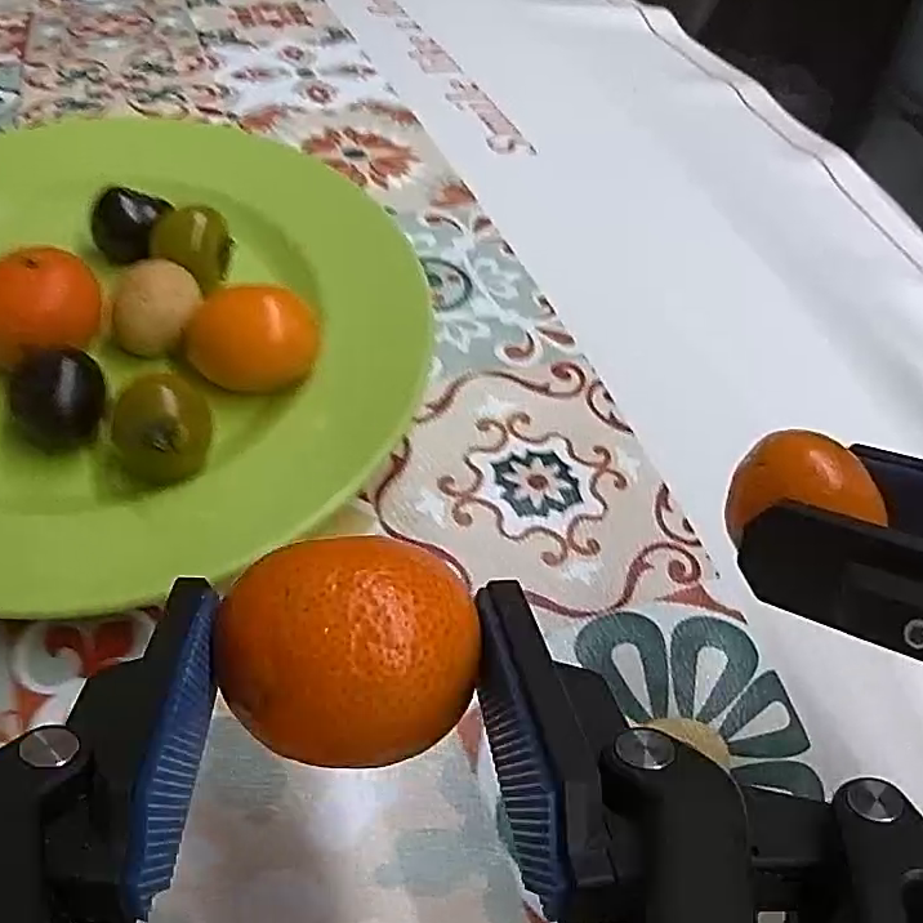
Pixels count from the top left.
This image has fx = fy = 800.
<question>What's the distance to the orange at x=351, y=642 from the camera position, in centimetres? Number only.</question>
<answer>10.4</answer>
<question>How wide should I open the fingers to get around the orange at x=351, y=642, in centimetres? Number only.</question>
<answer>3.9</answer>
